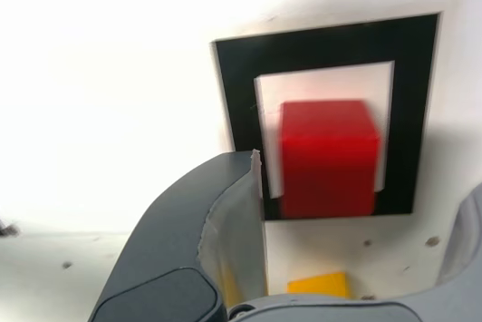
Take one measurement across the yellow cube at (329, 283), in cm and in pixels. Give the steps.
True size ≈ 3.7 cm
Opposite edges: (294, 280), (350, 285)
Apparent size = sqrt((350 - 294)^2 + (285 - 280)^2) = 56 px
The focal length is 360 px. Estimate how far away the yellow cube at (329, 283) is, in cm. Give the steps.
Depth = focal length * true size / apparent size = 360 * 3.7 / 56 = 23.8 cm
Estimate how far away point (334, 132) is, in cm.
13.9
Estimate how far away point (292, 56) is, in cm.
16.0
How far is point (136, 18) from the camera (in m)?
0.16
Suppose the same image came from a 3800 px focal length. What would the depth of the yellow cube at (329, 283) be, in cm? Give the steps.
Depth = focal length * true size / apparent size = 3800 * 3.7 / 56 = 251.1 cm
